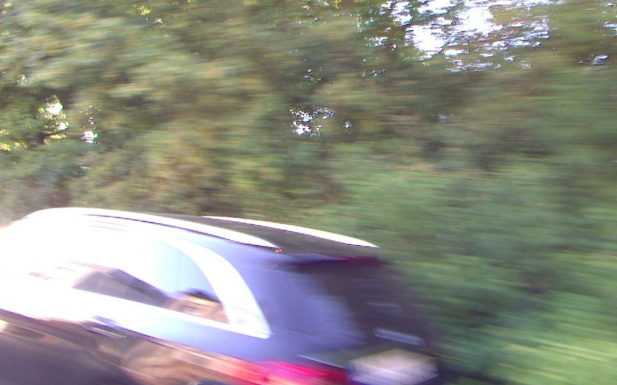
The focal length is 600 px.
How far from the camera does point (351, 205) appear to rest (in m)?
6.02

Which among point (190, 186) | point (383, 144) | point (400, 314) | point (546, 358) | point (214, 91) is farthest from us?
point (383, 144)

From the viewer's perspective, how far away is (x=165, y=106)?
5.99m

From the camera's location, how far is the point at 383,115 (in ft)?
22.8

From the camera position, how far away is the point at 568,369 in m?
2.94

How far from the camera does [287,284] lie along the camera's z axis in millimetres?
2772

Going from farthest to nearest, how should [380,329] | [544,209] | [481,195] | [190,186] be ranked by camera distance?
[190,186], [481,195], [544,209], [380,329]

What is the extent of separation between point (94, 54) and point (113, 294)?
134 inches

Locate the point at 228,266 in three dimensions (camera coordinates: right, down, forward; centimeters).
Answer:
(-38, 35, 295)

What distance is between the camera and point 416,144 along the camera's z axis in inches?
277

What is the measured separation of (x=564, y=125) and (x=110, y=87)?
4.23 meters

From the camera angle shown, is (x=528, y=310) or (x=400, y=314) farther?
(x=528, y=310)

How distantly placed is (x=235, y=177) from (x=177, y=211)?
88.6 inches

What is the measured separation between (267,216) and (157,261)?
2.81 m

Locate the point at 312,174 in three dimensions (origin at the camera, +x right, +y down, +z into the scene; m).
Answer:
(0.07, -0.20, 7.19)

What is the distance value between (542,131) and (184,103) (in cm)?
385

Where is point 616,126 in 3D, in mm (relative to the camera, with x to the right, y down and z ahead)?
(2165, -463, 4010)

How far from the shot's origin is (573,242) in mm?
4018

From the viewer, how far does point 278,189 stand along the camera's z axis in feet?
20.8

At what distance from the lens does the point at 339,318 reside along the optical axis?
108 inches

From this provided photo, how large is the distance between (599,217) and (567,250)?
312 millimetres

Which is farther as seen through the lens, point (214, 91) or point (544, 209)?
point (214, 91)

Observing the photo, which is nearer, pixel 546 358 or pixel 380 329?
pixel 546 358
